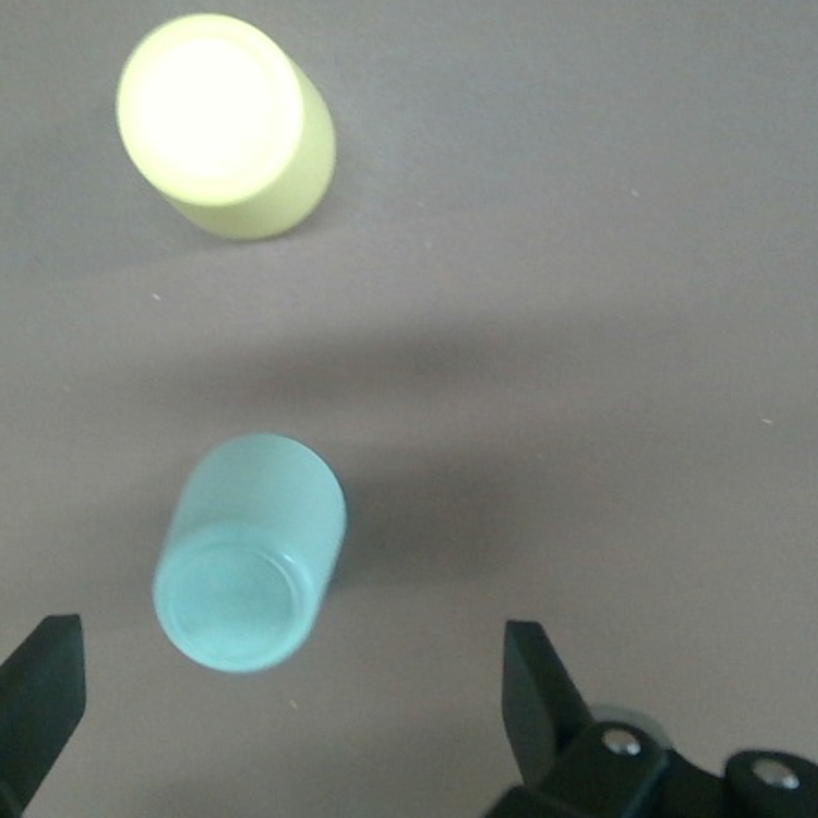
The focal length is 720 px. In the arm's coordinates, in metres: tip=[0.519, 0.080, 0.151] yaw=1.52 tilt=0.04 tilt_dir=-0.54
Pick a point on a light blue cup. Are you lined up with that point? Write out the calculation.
Light blue cup: pixel (255, 536)
Going straight down, the gripper lands at: (325, 465)
Error right in the picture ≈ -0.021 m
Error up in the picture ≈ -0.004 m
Picture right, in the arm's axes = (cos(yaw), sin(yaw)) = (cos(1.52), sin(1.52)) = (0.051, 0.999)
Picture up, in the arm's axes = (-sin(yaw), cos(yaw)) = (-0.999, 0.051)
Move = error right * picture right + error up * picture up = -0.021 * (0.051, 0.999) + (-0.004) * (-0.999, 0.051) = (0.003, -0.021) m
Goal = tip + move = (0.519, 0.080) + (0.003, -0.021) = (0.522, 0.059) m
Distance to move = sqrt(0.003^2 + (-0.021)^2) = 0.021 m
Lined up (within 0.02 m)? 0.021 >= 0.02, so no
